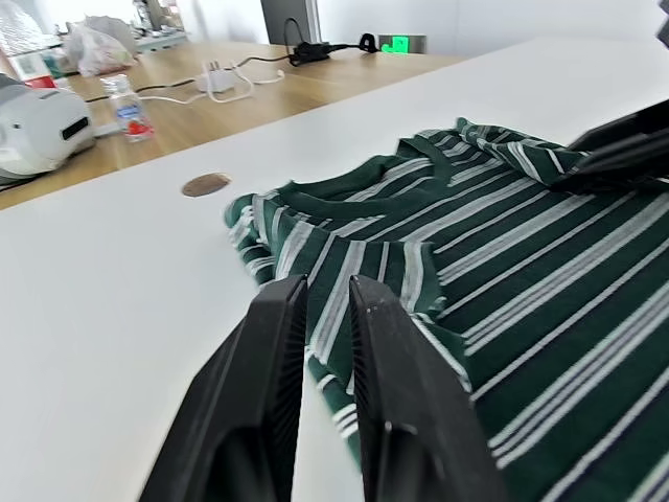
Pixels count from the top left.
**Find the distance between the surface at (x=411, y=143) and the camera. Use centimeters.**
Approx. 32.6 cm

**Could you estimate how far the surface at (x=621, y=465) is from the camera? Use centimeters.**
Approx. 10.7 cm

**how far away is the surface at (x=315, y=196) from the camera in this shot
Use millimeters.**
Approx. 272 mm

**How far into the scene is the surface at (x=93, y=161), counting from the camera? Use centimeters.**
Approx. 43.1 cm

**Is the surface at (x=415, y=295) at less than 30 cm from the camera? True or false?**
True

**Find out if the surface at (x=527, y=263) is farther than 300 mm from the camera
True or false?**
False

